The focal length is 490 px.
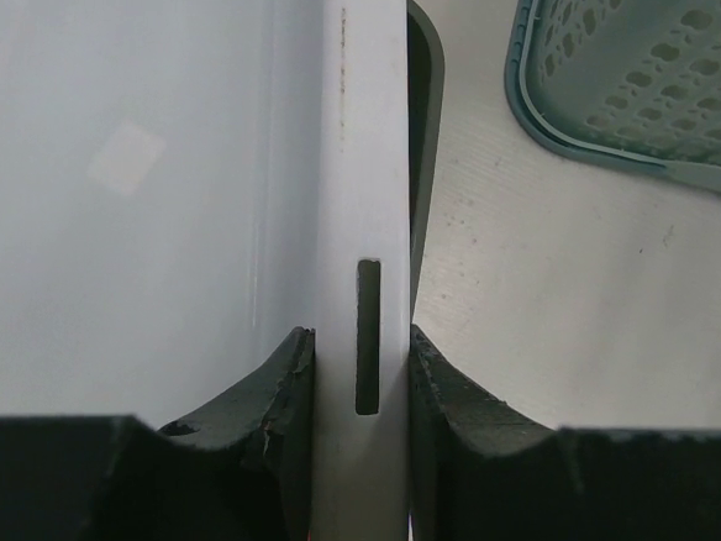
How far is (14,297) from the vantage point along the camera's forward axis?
206 millimetres

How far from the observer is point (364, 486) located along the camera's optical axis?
0.108 metres

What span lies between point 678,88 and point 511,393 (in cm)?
20.8

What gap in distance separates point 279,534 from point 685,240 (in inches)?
14.61

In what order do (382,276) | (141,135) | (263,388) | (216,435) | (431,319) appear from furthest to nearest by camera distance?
(431,319)
(141,135)
(382,276)
(263,388)
(216,435)

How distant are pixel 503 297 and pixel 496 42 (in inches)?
7.61

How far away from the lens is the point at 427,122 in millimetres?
288

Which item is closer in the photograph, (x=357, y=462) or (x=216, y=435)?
(x=216, y=435)

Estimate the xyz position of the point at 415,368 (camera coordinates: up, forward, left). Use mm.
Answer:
(-22, 108, -12)

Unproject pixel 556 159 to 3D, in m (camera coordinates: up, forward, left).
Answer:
(0.080, 0.352, -0.142)

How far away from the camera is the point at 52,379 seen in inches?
8.01

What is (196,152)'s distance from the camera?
22.2cm

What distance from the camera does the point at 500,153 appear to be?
351 millimetres

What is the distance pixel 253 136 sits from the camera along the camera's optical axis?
22.5cm

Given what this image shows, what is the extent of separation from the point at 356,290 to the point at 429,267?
22.3 cm

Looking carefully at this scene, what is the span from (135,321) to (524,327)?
24.3 centimetres

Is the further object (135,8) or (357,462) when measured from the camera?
(135,8)

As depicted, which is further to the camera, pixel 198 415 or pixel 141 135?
pixel 141 135

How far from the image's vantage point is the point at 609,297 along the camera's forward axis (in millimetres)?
336

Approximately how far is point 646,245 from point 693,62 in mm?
131

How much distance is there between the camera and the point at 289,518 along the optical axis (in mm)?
82

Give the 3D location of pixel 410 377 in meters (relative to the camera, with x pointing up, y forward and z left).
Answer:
(-0.024, 0.110, -0.011)

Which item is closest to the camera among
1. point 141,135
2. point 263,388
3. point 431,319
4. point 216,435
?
point 216,435
